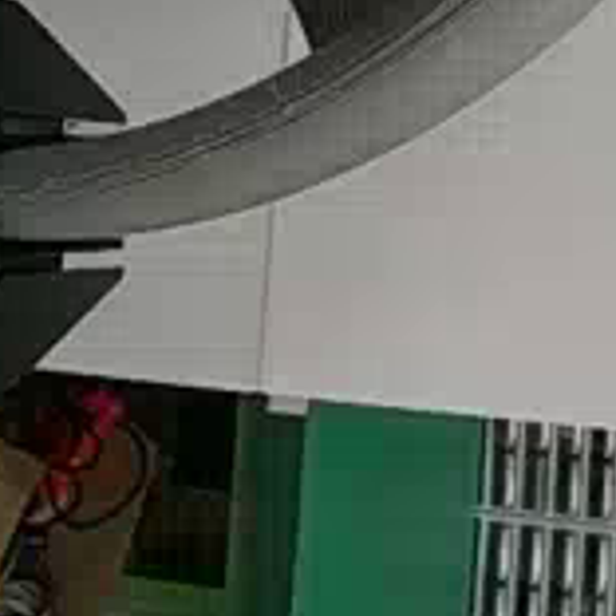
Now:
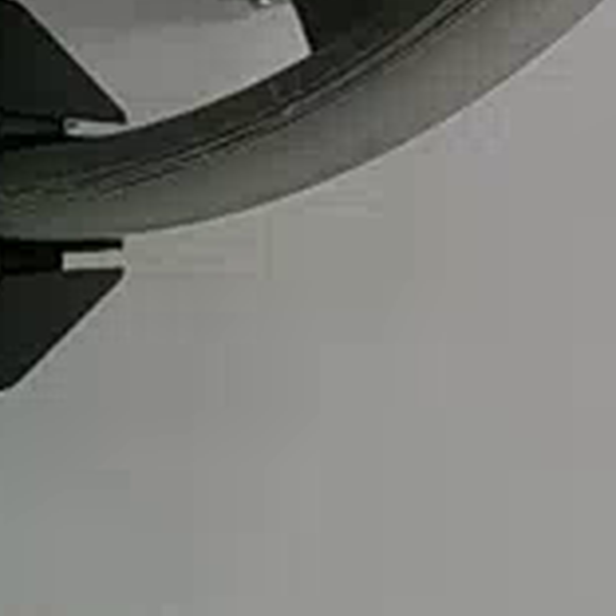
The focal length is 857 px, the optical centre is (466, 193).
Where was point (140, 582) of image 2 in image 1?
[615, 363]
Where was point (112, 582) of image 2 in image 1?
[590, 362]
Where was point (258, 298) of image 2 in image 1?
out of view
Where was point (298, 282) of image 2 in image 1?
out of view
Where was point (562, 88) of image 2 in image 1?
out of view
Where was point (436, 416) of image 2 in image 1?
out of view
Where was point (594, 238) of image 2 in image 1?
out of view
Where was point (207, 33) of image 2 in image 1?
out of view
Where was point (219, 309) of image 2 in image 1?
out of view
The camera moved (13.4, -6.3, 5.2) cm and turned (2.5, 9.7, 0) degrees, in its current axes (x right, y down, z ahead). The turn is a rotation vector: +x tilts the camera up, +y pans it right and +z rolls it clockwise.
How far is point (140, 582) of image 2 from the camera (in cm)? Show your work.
In image 1: (615, 363)
Lens distortion: small
With the camera's turn undone = (615, 363) rotated by (-2.5, -9.7, 0) degrees = (469, 399)
Disparity in x = 469 − 140 = 329 px
Pixels from centre = 469 − 466 = 3 px
Depth = (focal length × move right − pixels from centre × move ahead) / disparity = (857 × 13.4 − 3 × 5.2) / 329 = (11483.8 − 15.6) / 329 = 11468.2 / 329 = 34.9 cm
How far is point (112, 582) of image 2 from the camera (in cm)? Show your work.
In image 1: (590, 362)
Lens distortion: small
With the camera's turn undone = (590, 362) rotated by (-2.5, -9.7, 0) degrees = (445, 399)
Disparity in x = 445 − 112 = 333 px
Pixels from centre = 445 − 466 = -21 px
Depth = (focal length × move right − pixels from centre × move ahead) / disparity = (857 × 13.4 − (-21) × 5.2) / 333 = (11483.8 − (-109.2)) / 333 = 11593 / 333 = 34.8 cm
